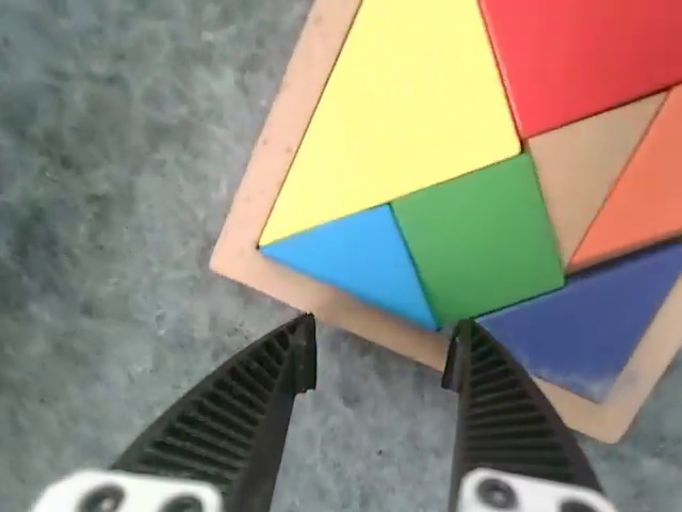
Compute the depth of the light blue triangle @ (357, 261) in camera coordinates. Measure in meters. 0.124
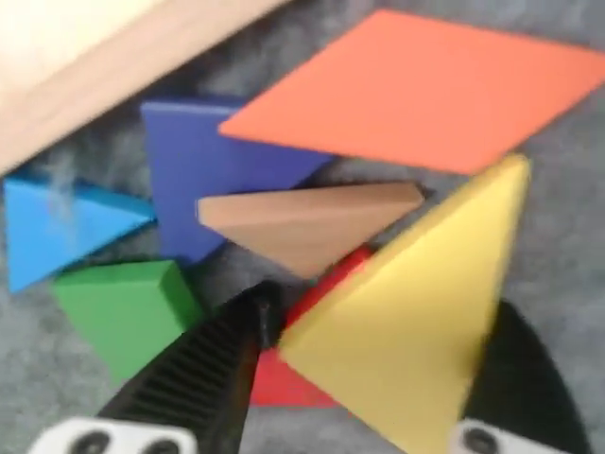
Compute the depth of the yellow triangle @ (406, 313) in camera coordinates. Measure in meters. 0.098
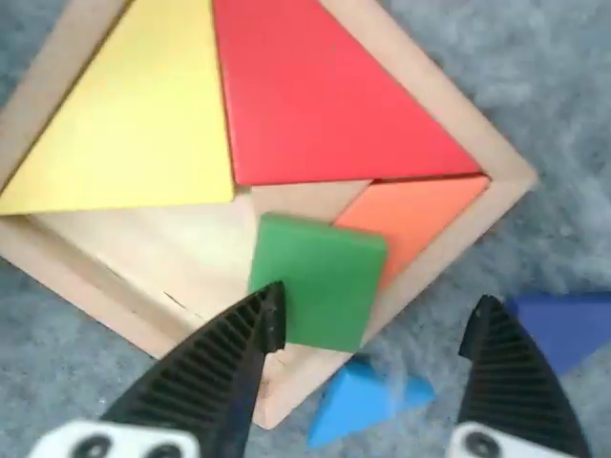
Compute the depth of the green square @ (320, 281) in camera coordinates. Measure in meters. 0.125
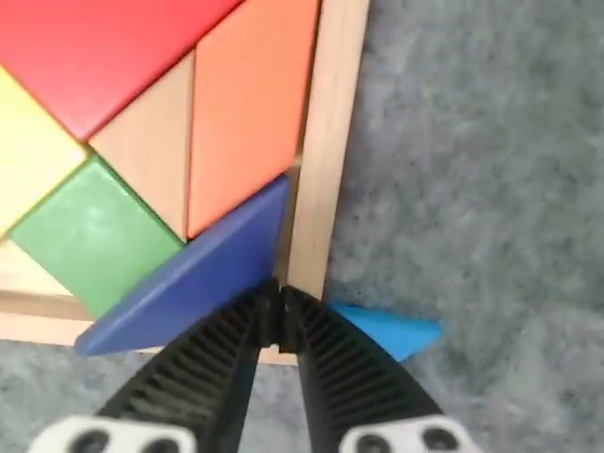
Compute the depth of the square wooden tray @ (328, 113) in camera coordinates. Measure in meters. 0.101
